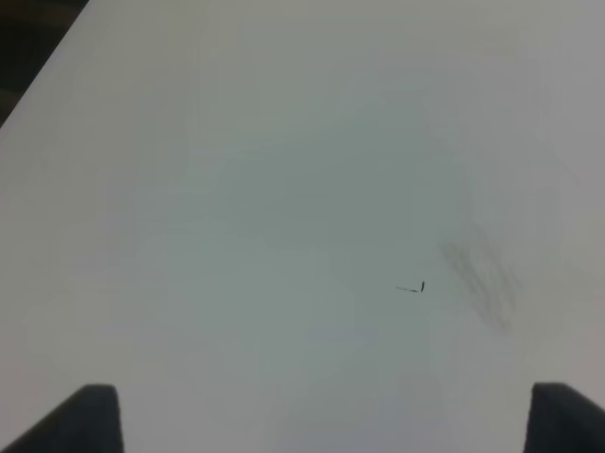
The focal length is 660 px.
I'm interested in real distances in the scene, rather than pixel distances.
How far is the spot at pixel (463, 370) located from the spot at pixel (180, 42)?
About 336 mm.
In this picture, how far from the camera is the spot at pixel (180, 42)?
About 539 mm.
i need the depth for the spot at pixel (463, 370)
About 387 mm.
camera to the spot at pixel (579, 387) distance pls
About 383 mm.
